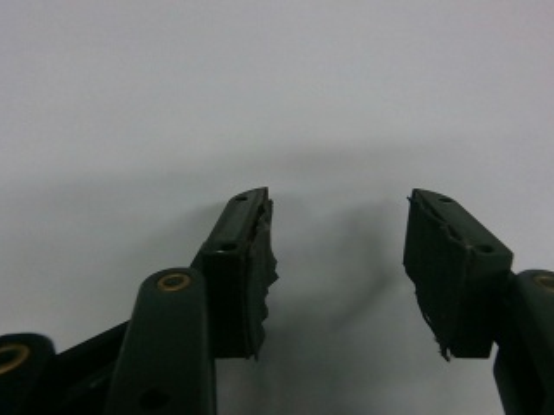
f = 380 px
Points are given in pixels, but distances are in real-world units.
(1) Next, the distance between the spot at column 289, row 134 and the spot at column 399, row 161.
Solution: Around 39 mm.
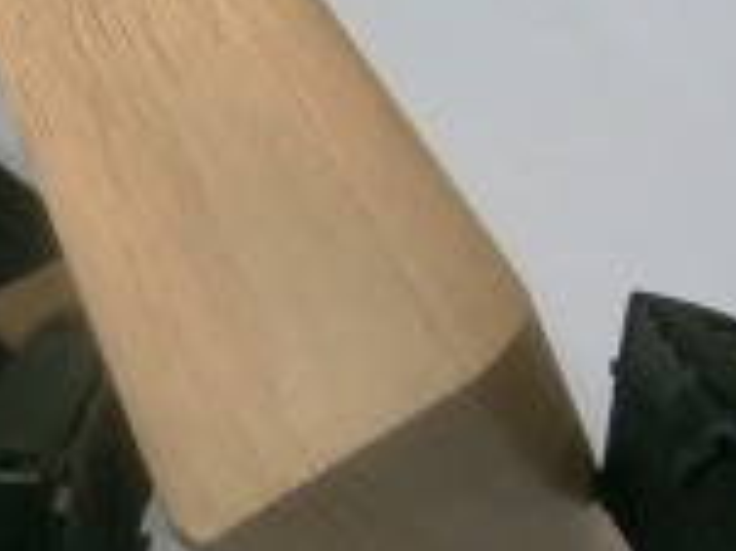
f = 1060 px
(2) Next, the distance between the spot at column 421, row 402 and the spot at column 138, row 368.
Solution: Around 21 mm.
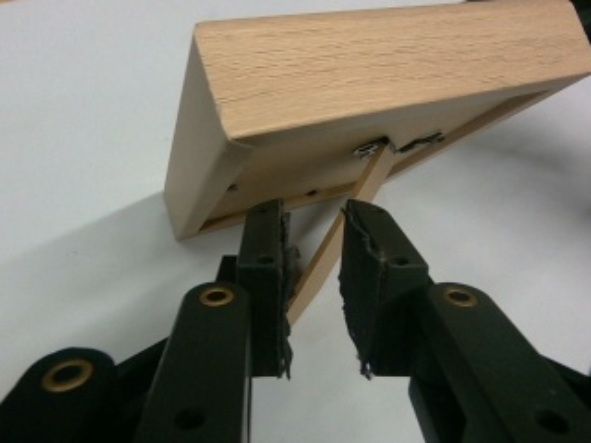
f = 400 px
(3) Next, the distance between the spot at column 167, row 220 and the spot at column 438, row 130.
Solution: Around 128 mm.
